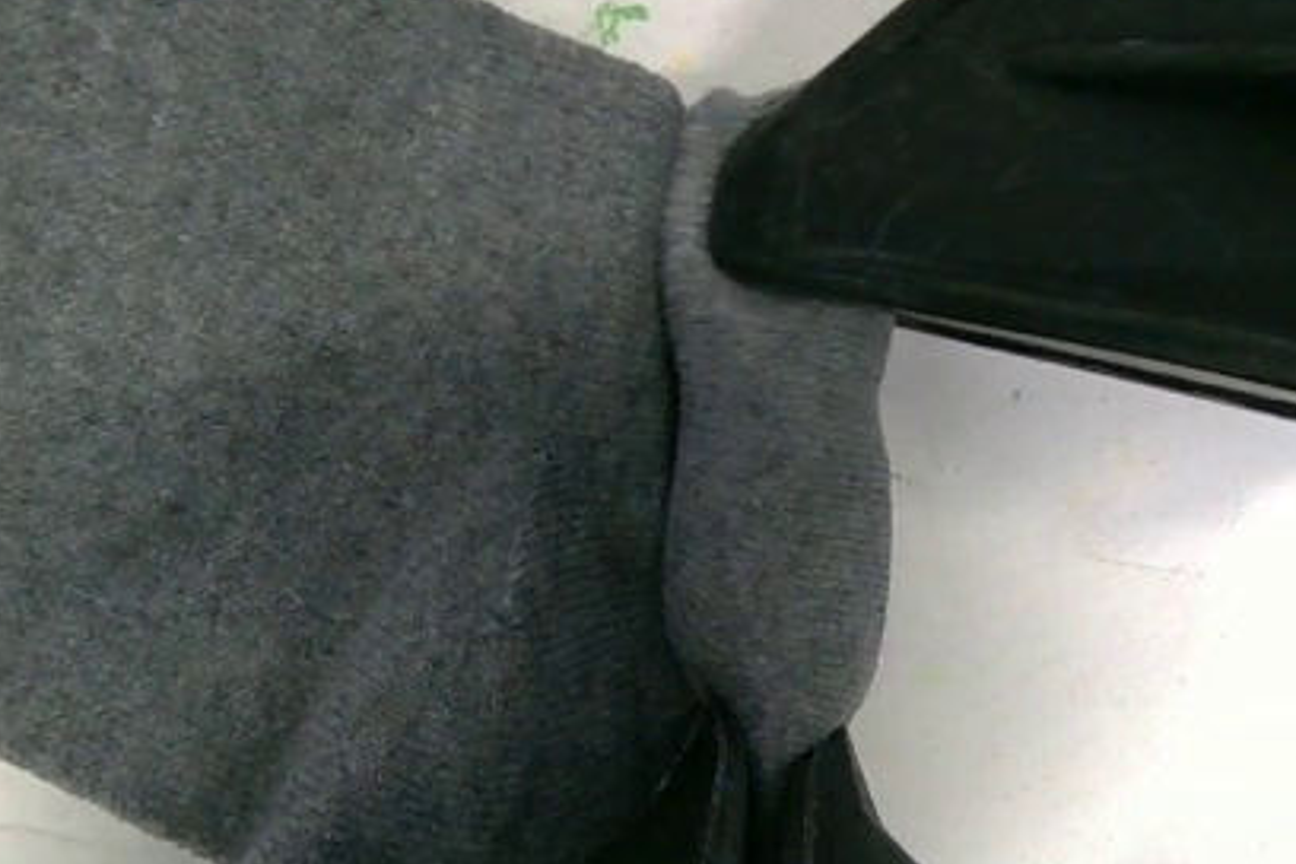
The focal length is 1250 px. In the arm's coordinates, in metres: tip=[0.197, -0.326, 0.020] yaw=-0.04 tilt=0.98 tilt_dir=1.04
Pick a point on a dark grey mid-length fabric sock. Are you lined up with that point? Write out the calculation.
Dark grey mid-length fabric sock: at (255, 459)
Spot straight below the gripper: (753, 734)
Gap right in the picture: about -0.057 m
Gap up in the picture: about 0.033 m
Picture right, in the arm's axes = (cos(yaw), sin(yaw)) = (cos(-0.04), sin(-0.04)) = (0.999, -0.040)
Picture up, in the arm's axes = (-sin(yaw), cos(yaw)) = (0.040, 0.999)
Move = gap right * picture right + gap up * picture up = -0.057 * (0.999, -0.040) + 0.033 * (0.040, 0.999) = (-0.056, 0.035) m
New position = tip + move = (0.197, -0.326) + (-0.056, 0.035) = (0.141, -0.291) m
Distance to move = sqrt((-0.056)^2 + 0.035^2) = 0.066 m
Lined up (within 0.02 m)? 0.066 >= 0.02, so no
